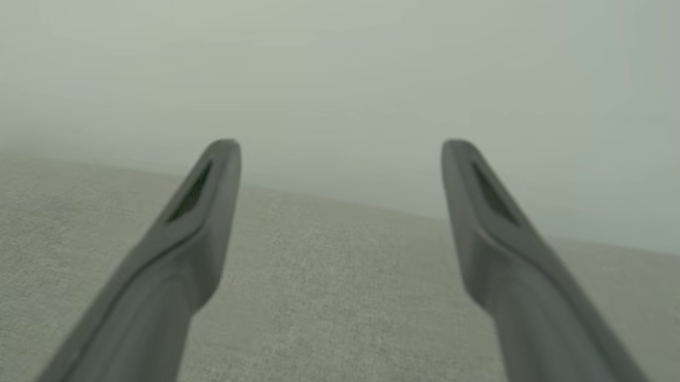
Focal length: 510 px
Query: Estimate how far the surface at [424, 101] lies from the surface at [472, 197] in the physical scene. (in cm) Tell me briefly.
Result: It's about 51.3 centimetres.
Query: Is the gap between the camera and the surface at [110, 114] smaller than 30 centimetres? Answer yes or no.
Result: no
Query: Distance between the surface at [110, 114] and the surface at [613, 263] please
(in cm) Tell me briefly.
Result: It's about 61.9 centimetres.
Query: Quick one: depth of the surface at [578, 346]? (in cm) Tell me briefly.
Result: 6.8 centimetres, roughly.
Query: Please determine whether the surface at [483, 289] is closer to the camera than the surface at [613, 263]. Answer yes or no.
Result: yes
